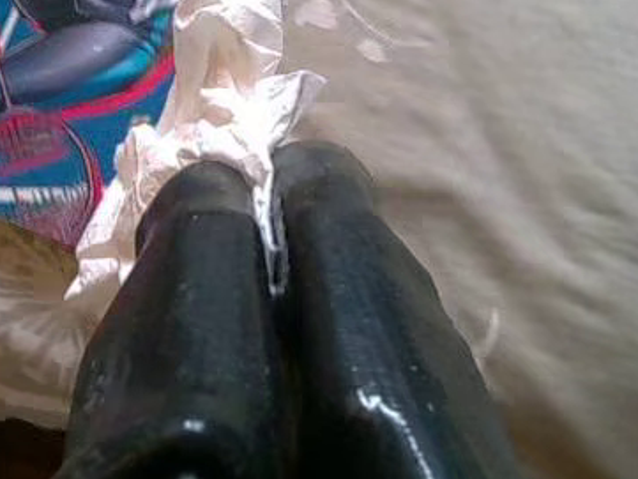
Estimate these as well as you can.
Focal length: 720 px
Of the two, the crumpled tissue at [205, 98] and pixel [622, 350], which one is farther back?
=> pixel [622, 350]
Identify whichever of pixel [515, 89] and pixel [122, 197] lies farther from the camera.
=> pixel [515, 89]
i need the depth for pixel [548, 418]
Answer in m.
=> 0.217
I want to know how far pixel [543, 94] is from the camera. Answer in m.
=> 0.222
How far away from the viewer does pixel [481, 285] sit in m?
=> 0.217
